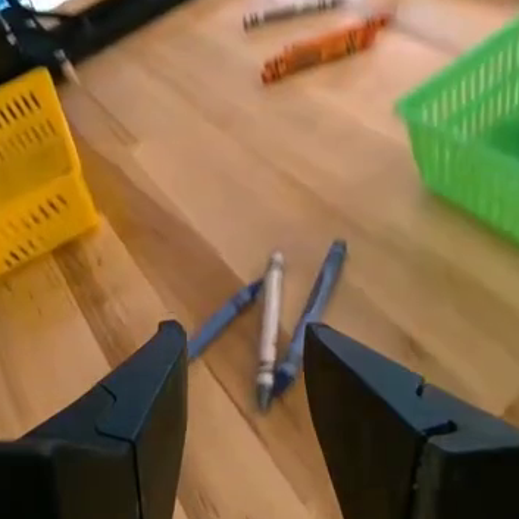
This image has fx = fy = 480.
how far ahead along the gripper direction is the blue-grey crayon at (288,369)
Measure in meters. Answer in JSON. Answer: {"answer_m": 0.100}
Which way is the blue-grey crayon at (288,369), left or right of the gripper jaws? Answer in JSON. Answer: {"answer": "right"}
